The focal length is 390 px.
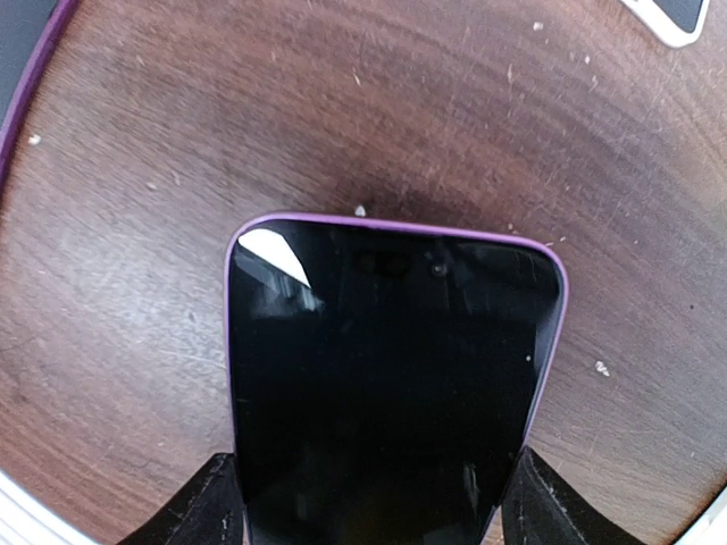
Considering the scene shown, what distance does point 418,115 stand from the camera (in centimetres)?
10.7

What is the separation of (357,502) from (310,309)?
0.062 metres

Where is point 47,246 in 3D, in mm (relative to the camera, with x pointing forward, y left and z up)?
(101, 112, 8)

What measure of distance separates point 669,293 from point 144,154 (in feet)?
0.640

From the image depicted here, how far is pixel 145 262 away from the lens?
10.5cm

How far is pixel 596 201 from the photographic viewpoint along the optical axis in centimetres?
11.4

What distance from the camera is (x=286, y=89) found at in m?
0.103

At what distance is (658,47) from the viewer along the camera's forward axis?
0.109 metres

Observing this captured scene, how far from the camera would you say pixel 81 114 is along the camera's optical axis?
0.319 ft

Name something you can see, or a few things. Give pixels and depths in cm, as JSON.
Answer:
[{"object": "bench", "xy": [138, 227], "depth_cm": 10.4}, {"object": "purple-edged phone", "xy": [392, 376], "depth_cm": 9.9}]

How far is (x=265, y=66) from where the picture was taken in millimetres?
101

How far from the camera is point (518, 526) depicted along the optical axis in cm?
8.0

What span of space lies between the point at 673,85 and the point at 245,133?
0.166 meters

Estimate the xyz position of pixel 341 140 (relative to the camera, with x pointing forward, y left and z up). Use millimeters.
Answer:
(106, 8, 37)

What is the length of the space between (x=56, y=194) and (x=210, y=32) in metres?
0.075
